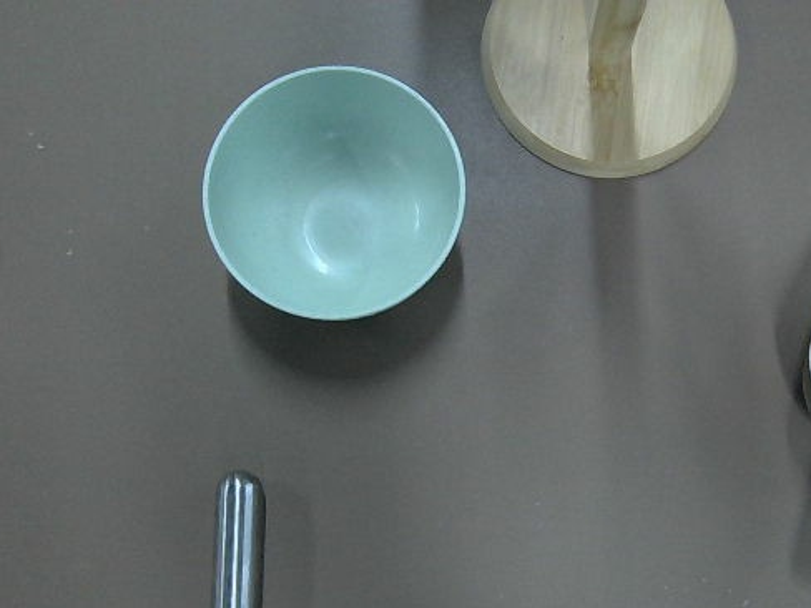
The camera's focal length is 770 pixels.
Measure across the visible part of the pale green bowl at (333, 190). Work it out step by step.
Real size: about 13.4 cm
Edges: (203, 193), (464, 193)
Size in pixels = 464 - 203 = 261 px
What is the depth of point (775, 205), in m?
0.451
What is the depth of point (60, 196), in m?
0.451
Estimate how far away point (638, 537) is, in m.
0.430
